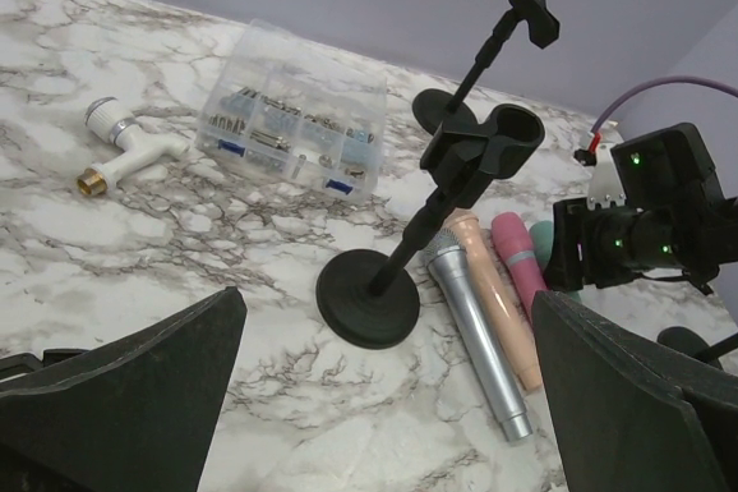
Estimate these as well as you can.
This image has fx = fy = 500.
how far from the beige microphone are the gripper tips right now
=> approximately 42 cm
